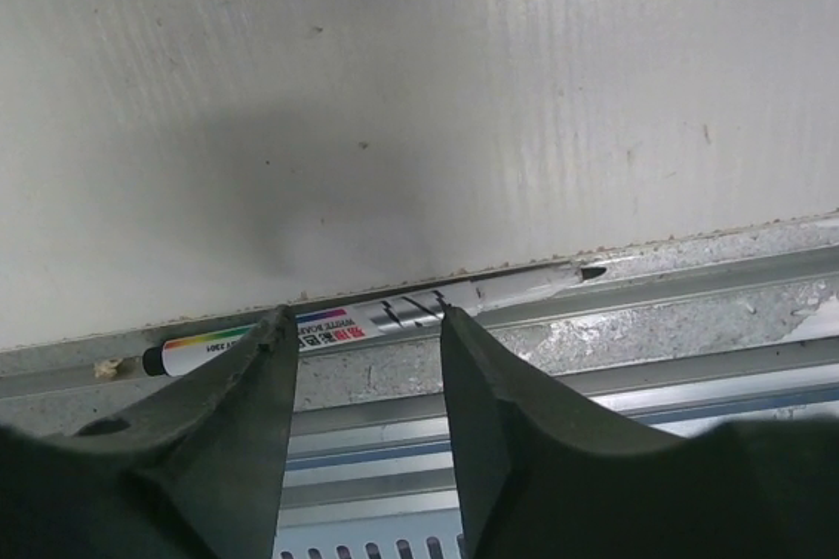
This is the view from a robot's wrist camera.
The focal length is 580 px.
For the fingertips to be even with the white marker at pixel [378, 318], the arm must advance 10 millimeters.
